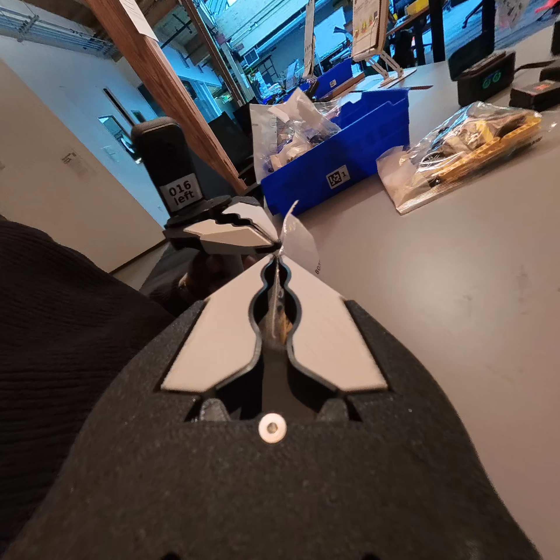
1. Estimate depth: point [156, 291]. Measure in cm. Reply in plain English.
The camera sees point [156, 291] at a depth of 38.1 cm.
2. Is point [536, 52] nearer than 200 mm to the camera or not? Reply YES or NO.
NO
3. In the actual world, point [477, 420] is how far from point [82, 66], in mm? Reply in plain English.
The segment joining point [477, 420] and point [82, 66] has a length of 6156 mm.
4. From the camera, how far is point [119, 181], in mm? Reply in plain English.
From where the picture was taken, point [119, 181] is about 3553 mm away.
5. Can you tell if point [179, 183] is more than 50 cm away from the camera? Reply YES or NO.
NO
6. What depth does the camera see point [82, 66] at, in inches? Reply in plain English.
Relative to the camera, point [82, 66] sits at a depth of 151.7 in.
